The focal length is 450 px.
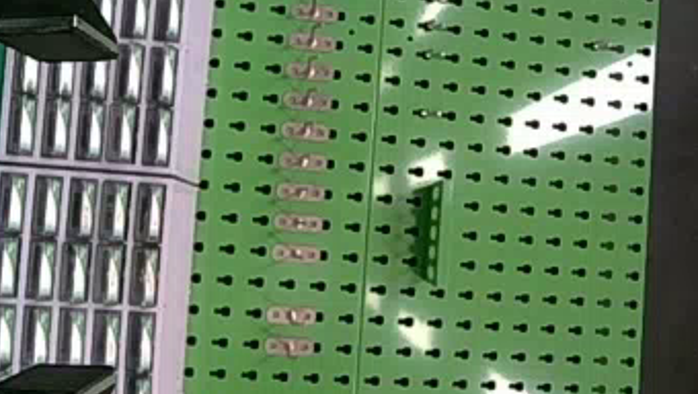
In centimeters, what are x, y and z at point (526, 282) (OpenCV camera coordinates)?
(30.3, 14.7, 76.8)

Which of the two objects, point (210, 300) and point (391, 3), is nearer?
point (210, 300)

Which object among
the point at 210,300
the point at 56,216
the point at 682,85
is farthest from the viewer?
the point at 682,85

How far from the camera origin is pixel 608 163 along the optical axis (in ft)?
2.631

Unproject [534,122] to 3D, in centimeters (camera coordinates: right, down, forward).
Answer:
(32.2, -12.9, 79.1)

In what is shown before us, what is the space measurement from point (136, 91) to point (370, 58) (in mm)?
380

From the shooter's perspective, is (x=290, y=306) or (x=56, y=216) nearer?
(x=56, y=216)

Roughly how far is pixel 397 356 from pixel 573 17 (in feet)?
2.183

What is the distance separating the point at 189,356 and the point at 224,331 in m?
0.067

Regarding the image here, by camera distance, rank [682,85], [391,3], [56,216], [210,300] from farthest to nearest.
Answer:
[682,85], [391,3], [210,300], [56,216]

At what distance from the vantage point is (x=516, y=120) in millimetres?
784

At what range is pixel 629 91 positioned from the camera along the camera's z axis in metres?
0.814

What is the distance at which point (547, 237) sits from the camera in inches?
30.58

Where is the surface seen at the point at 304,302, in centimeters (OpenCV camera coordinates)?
(-7.2, 17.3, 71.4)

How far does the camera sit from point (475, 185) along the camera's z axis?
766 millimetres

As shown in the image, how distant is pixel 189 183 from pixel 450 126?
1.432ft

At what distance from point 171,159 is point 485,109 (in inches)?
20.48

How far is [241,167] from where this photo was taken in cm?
71.5

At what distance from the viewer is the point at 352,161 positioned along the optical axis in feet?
2.429

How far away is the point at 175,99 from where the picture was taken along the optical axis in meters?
0.558

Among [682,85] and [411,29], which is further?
[682,85]

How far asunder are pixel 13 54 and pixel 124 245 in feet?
0.913

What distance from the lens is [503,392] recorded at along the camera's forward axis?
0.750m
